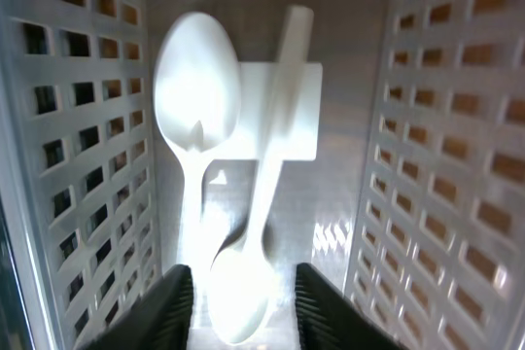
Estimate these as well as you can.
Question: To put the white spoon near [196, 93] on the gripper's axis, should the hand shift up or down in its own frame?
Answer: up

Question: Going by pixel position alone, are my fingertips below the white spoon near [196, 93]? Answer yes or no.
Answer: yes

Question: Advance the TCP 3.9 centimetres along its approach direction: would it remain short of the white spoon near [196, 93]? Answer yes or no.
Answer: yes

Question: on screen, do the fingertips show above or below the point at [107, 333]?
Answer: above

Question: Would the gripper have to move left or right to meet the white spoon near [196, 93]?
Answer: left

